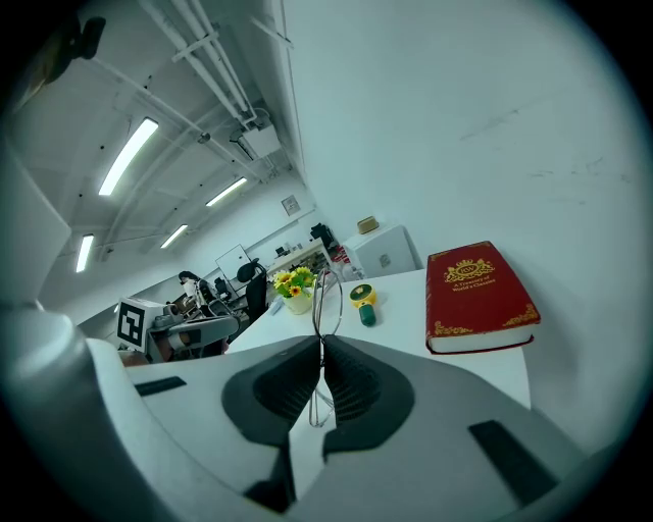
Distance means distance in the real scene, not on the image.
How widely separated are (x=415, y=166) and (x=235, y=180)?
469.0cm

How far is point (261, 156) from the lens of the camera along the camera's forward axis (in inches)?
112.12

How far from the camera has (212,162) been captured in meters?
2.845

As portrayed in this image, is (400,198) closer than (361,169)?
Yes

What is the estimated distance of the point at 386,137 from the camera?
1.589ft

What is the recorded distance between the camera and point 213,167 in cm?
303.5

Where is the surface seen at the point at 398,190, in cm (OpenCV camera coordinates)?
(32.9, -31.5, 62.7)

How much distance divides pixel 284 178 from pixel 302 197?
0.903 m

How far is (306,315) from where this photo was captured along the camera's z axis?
1.821 ft

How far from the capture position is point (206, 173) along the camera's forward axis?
3066 millimetres

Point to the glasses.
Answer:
[328, 288]

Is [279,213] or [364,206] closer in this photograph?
[364,206]

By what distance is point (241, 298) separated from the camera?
517.1cm

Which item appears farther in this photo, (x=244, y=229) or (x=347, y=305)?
(x=244, y=229)

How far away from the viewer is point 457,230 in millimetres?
412

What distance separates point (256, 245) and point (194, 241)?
2.494 meters

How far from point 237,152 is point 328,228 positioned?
3.331 m

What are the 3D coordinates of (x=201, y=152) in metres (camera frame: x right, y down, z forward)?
(-2.551, -2.228, 2.303)
